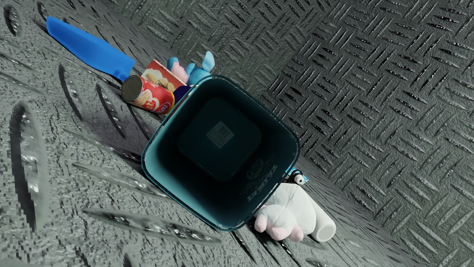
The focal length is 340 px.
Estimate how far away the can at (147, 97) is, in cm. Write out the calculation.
Edges: (122, 83), (171, 108)
Real size across the view: about 13.2 cm
Size in pixels = sqrt((171 - 122)^2 + (108 - 83)^2) = 55 px
Distance = focal length * real size / size in pixels = 340 * 13.2 / 55 = 81.6 cm
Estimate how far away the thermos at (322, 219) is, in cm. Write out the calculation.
Edges: (290, 170), (331, 238)
Real size across the view: about 22.5 cm
Size in pixels = sqrt((331 - 290)^2 + (238 - 170)^2) = 79 px
Distance = focal length * real size / size in pixels = 340 * 22.5 / 79 = 96.8 cm
